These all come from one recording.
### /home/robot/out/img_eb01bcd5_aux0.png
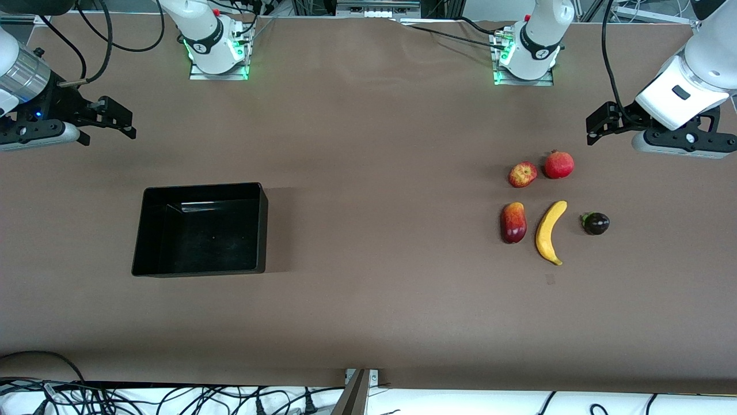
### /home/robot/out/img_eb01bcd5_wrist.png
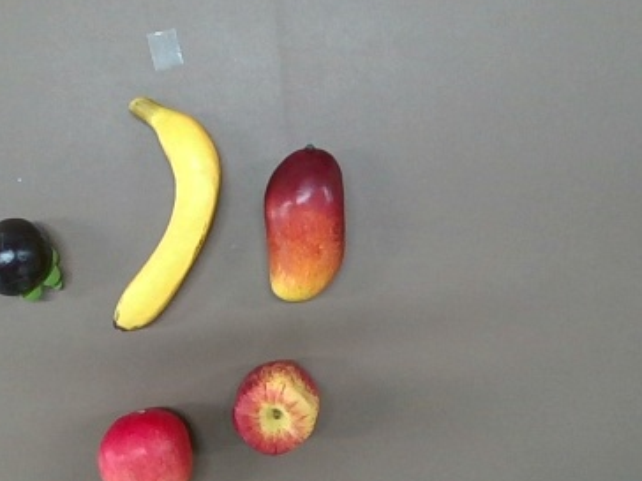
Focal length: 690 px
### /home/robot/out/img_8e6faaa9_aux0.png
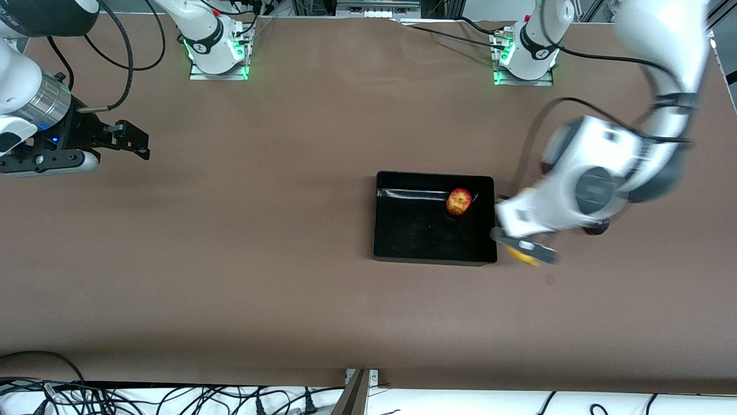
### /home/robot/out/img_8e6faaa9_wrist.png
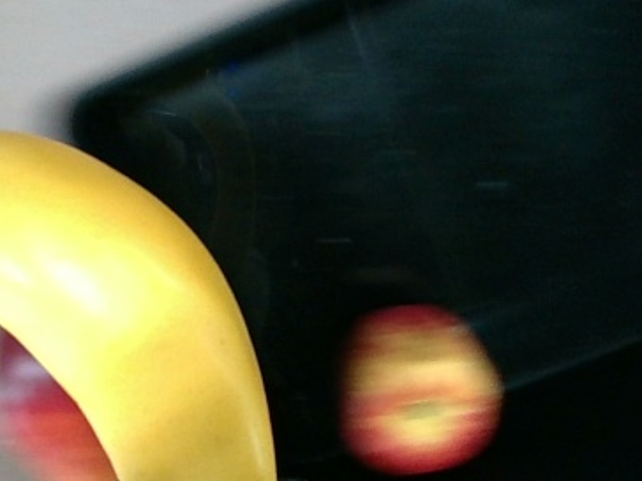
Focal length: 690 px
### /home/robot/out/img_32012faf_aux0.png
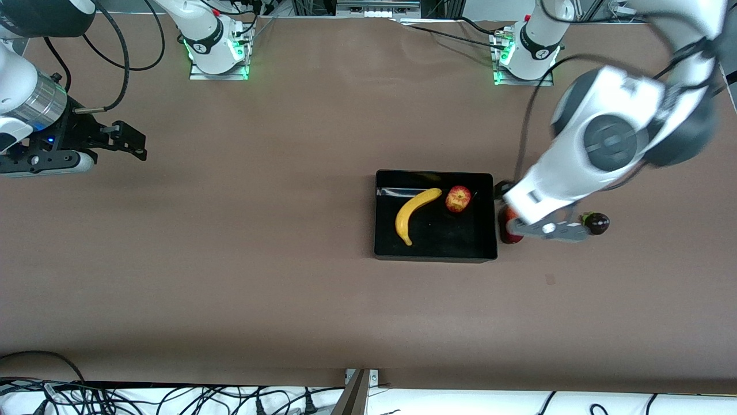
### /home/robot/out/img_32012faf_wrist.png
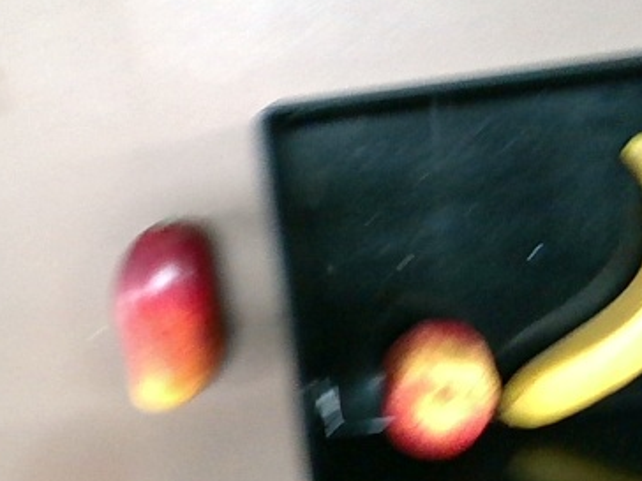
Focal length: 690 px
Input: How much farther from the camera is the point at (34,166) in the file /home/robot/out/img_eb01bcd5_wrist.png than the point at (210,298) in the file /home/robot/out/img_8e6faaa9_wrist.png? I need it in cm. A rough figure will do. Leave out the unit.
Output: 43
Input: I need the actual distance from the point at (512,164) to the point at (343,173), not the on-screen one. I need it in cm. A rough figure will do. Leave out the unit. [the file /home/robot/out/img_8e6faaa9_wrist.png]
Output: 8
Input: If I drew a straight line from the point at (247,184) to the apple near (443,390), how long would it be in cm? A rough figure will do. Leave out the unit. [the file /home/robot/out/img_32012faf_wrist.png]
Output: 17
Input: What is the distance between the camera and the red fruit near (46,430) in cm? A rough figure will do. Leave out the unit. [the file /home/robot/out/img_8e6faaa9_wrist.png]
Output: 29
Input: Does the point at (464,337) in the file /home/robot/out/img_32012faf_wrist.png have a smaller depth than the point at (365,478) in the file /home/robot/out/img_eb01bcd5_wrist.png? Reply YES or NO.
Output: YES
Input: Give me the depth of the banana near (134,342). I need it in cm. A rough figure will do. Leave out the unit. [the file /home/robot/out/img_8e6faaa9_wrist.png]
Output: 12
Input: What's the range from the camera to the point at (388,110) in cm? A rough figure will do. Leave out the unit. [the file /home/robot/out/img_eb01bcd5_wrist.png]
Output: 57
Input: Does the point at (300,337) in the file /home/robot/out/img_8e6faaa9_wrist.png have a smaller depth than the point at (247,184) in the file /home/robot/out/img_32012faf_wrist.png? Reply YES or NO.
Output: YES
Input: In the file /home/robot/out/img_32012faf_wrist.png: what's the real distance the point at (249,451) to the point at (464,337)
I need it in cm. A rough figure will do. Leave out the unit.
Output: 17
